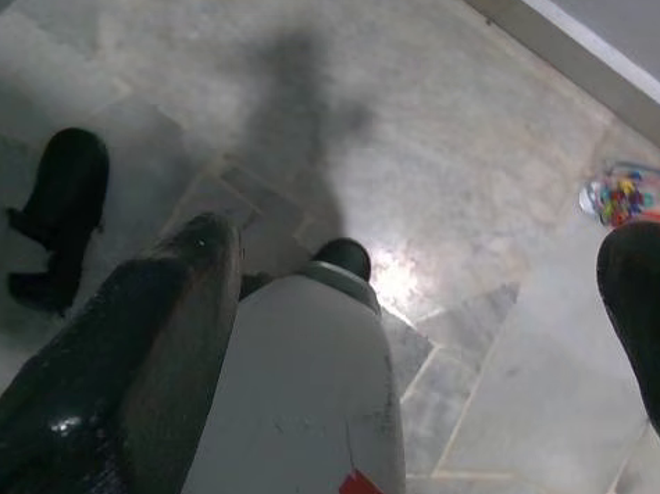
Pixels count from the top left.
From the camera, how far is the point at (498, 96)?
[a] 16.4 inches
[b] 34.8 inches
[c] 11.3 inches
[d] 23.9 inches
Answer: [d] 23.9 inches
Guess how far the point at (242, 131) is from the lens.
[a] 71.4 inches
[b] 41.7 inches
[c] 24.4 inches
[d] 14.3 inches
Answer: [c] 24.4 inches
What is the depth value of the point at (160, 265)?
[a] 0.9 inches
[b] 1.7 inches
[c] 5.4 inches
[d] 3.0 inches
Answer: [d] 3.0 inches
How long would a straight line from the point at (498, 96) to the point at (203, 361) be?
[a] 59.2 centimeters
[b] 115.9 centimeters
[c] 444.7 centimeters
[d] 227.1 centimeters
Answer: [a] 59.2 centimeters
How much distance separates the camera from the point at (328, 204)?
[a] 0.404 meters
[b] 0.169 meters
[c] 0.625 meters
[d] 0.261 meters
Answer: [c] 0.625 meters
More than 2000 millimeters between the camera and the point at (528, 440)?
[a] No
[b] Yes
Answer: [a] No
